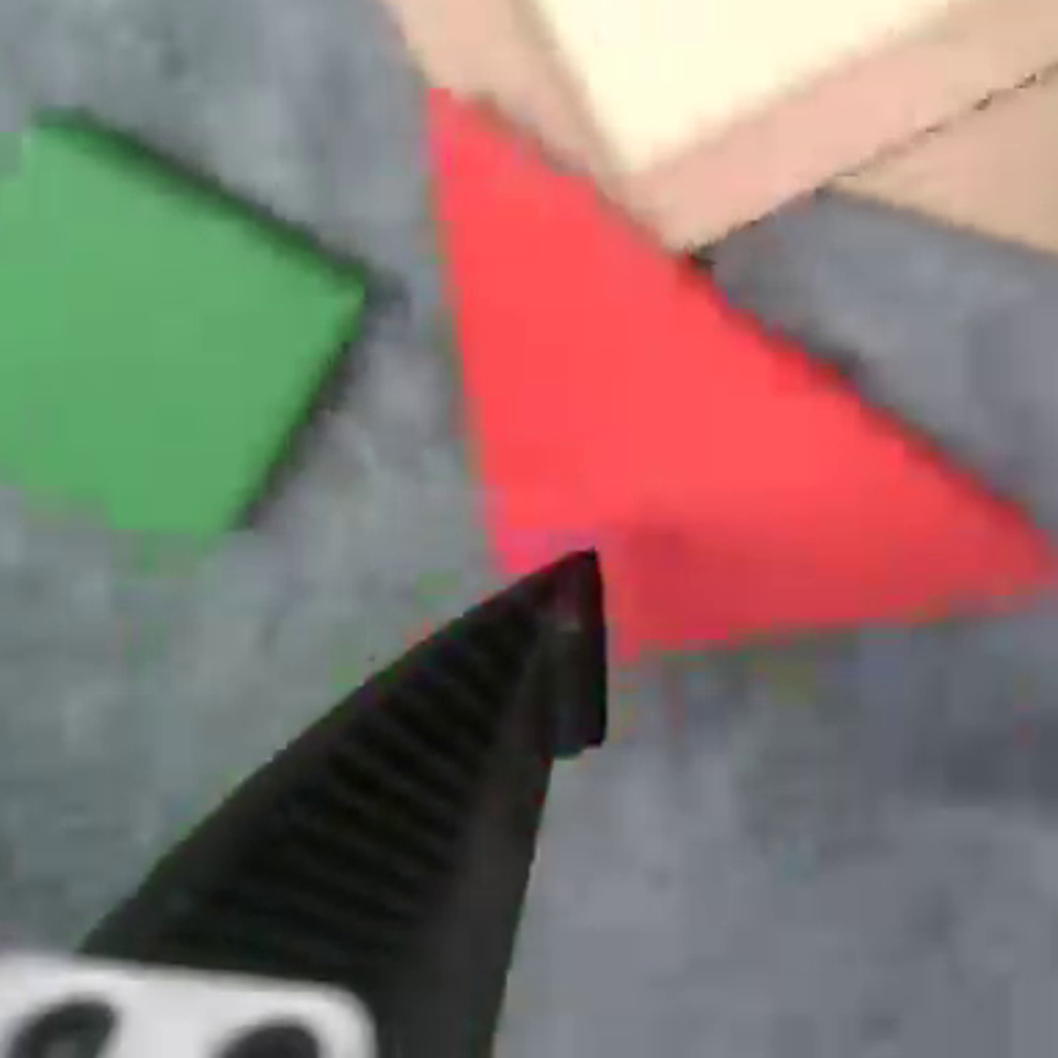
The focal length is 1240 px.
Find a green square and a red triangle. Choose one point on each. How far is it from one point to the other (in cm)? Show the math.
Green square: at (122, 343), depth ≈ 12.2 cm
Red triangle: at (748, 505), depth ≈ 13.7 cm
Gap across the image ≈ 6.4 cm
Depth gap = 13.7 − 12.2 = 1.5 cm
Distance = √(gap across the image² + depth gap²) = √(6.4² + 1.5²) = 6.6 cm
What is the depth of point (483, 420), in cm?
13.1
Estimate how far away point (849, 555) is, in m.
0.141
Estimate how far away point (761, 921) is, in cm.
17.2
